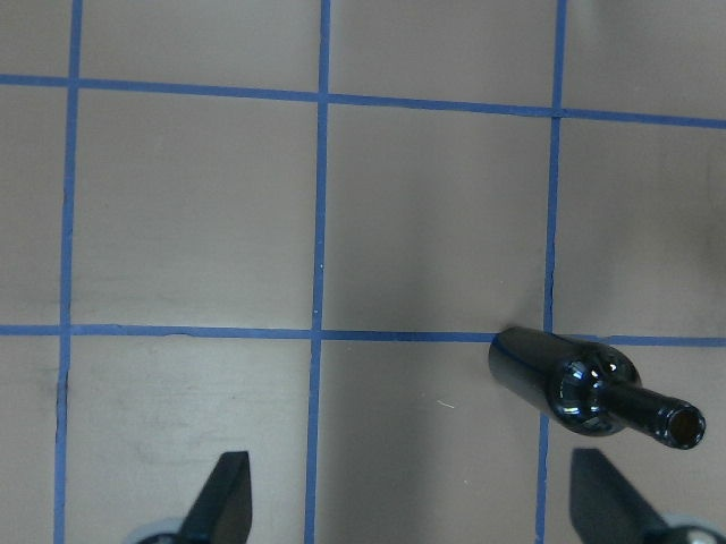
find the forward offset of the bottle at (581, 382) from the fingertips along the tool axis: 8.7 inches
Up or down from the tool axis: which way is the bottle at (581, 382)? down
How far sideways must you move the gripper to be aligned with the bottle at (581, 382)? 5.6 inches to the right
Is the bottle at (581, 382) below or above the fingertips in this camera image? above
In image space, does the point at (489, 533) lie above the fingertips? no
